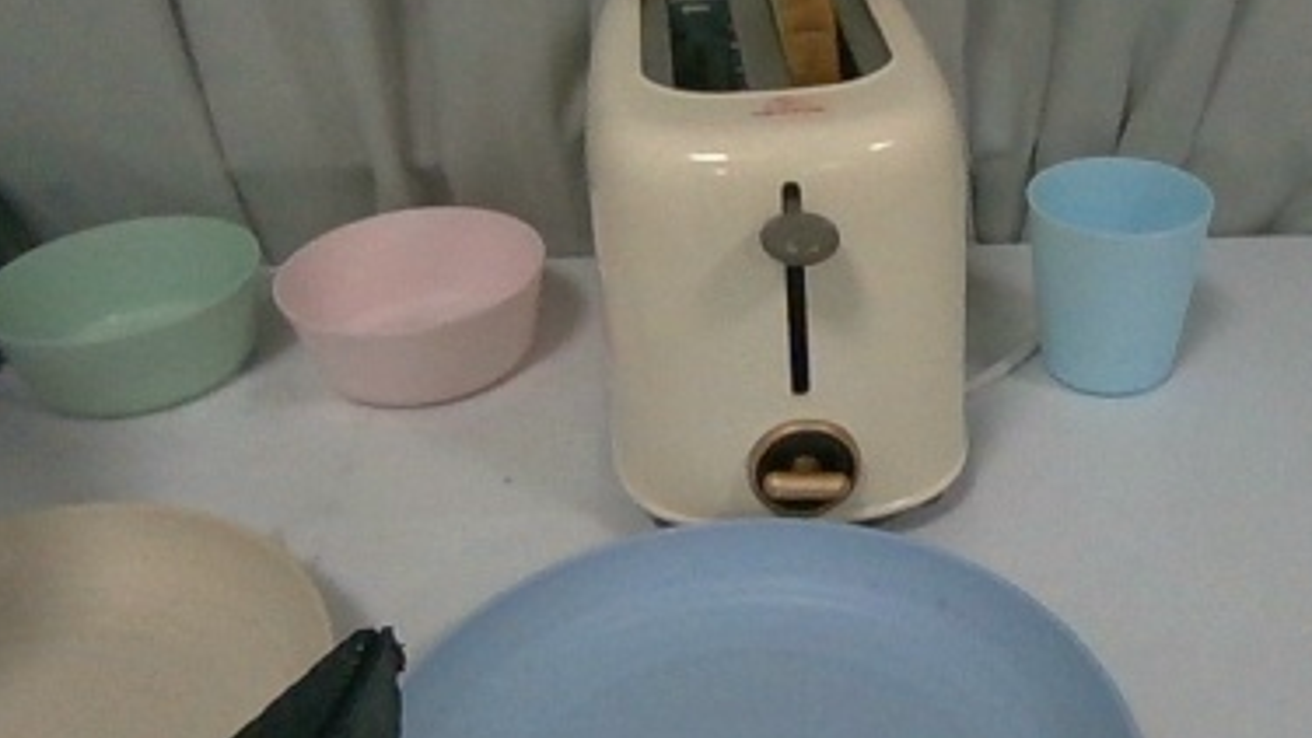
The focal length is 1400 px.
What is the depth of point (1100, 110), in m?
0.667
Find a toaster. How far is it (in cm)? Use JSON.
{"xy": [778, 218], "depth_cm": 43.6}
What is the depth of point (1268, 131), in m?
0.683
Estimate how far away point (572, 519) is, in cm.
53.9
